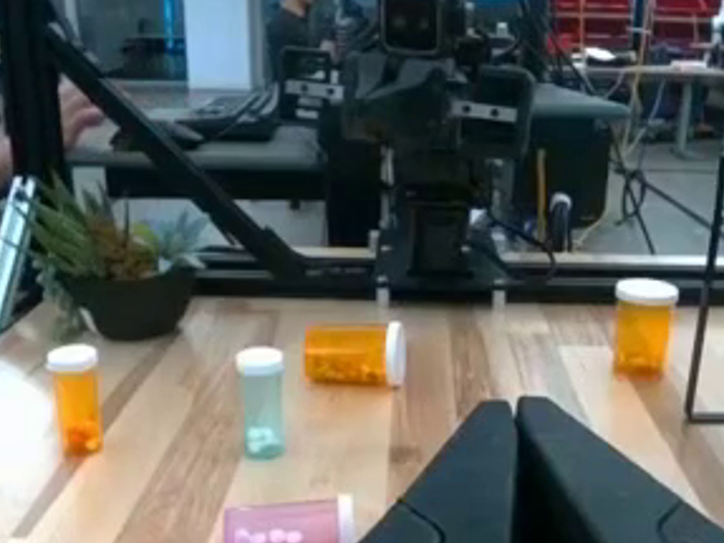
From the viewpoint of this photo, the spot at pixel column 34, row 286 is 79 centimeters away.
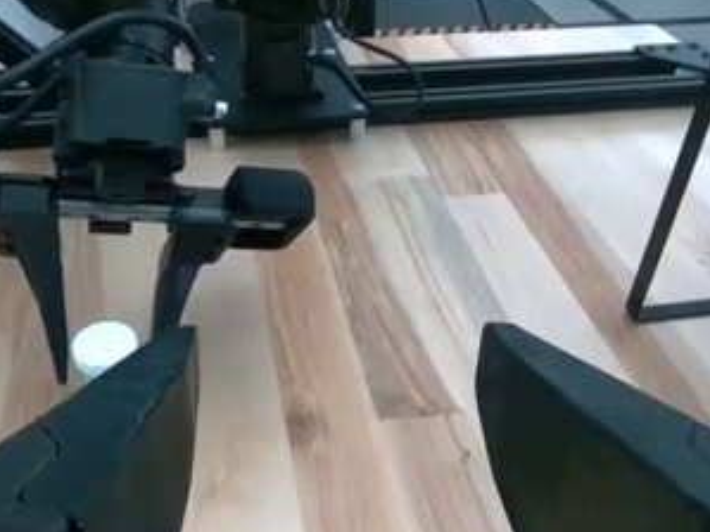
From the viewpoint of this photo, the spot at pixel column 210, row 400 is 37 centimeters away.
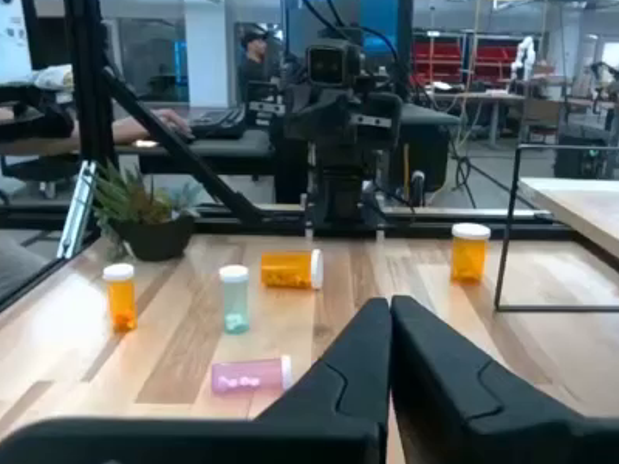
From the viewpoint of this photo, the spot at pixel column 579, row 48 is 400 centimeters away.
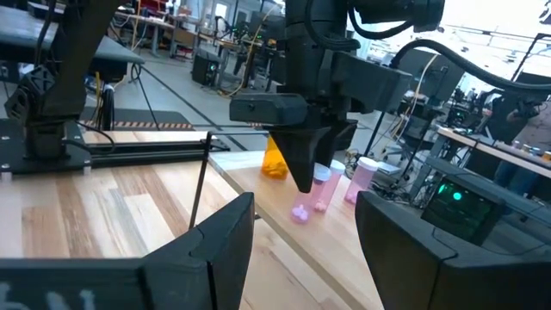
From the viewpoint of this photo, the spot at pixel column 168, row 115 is 318 centimeters away.
